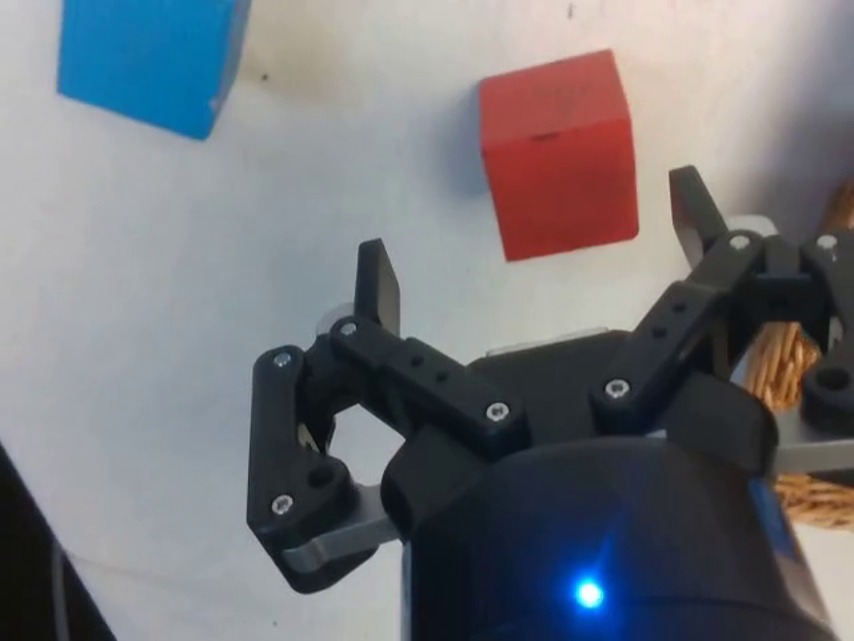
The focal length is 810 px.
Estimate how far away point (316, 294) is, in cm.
37.6
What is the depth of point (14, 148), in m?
0.33
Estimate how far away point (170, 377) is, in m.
0.42
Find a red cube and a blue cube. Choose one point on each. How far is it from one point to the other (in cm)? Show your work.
Red cube: pixel (555, 120), depth ≈ 26.8 cm
Blue cube: pixel (152, 60), depth ≈ 25.0 cm
Difference in the image plane ≈ 12.7 cm
Depth difference = 26.8 - 25.0 = 1.8 cm
Straight-line distance = sqrt(difference in the image plane^2 + depth difference^2) = sqrt(12.7^2 + 1.8^2) = 12.8 cm
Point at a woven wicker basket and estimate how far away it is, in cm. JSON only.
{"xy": [783, 353], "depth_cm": 30.8}
